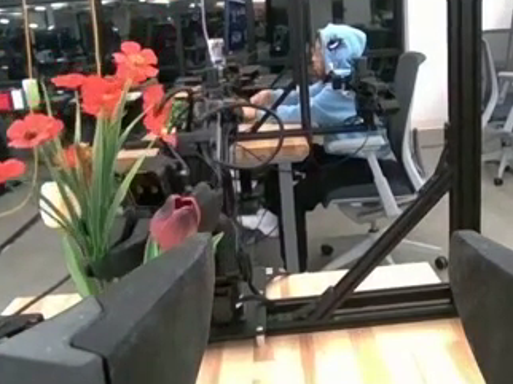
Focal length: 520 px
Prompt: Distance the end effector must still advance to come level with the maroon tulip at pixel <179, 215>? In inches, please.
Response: around 10.4 inches

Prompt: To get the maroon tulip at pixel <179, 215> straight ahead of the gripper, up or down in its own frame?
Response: down

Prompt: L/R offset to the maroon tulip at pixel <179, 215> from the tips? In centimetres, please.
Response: left: 9.7 centimetres

